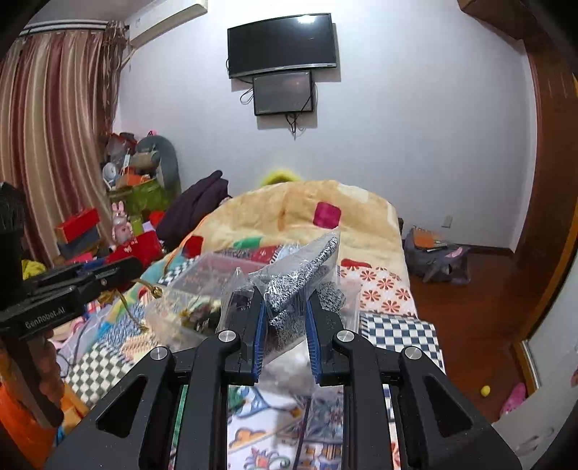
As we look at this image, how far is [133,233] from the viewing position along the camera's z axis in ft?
3.303

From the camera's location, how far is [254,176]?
160.7 cm

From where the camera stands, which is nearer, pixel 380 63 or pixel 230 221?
pixel 230 221

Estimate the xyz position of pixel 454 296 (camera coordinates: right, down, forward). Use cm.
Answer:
(104.2, 34.1, 102.0)

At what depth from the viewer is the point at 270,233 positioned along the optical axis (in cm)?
71.5

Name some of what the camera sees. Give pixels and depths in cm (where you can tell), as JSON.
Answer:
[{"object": "black-and-white speckled fabric", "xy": [300, 282]}, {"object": "clear plastic storage box", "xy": [195, 289]}, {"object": "rolled beige blanket", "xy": [307, 213], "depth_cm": 72.6}]

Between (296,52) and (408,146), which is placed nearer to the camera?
(296,52)

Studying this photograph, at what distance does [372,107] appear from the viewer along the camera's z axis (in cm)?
116.8

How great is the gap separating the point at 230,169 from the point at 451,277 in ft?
5.685

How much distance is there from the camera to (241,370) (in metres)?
0.062

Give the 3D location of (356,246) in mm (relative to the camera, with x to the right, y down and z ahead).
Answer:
(218, 19, 631)

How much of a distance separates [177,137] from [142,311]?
1.715 meters

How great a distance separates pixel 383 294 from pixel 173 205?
915mm

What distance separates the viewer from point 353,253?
60.4cm

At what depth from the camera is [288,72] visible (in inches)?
44.30

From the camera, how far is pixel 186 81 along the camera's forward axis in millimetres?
1331

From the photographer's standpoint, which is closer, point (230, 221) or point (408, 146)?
point (230, 221)

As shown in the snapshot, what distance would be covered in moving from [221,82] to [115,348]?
1.704 metres
